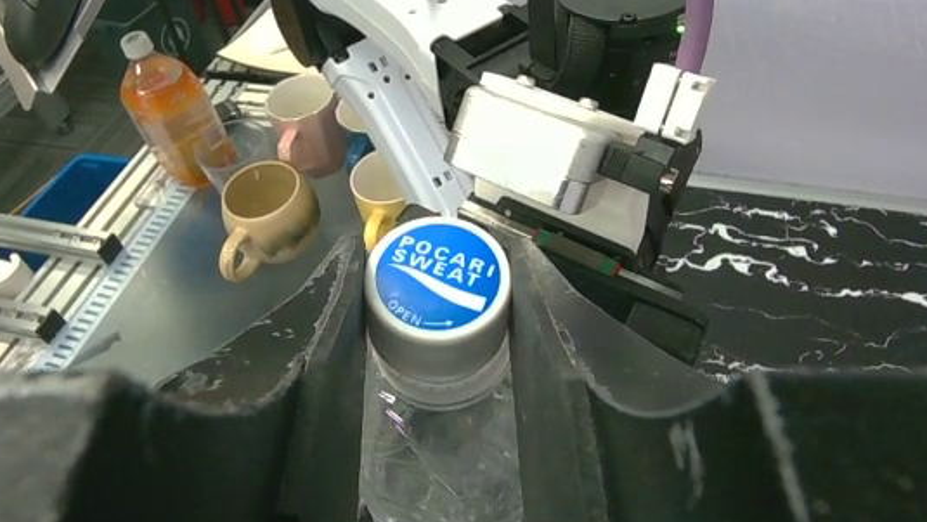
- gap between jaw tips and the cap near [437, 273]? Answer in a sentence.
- The cap near [437, 273] is located 0.028 m from the end effector's fingertips.
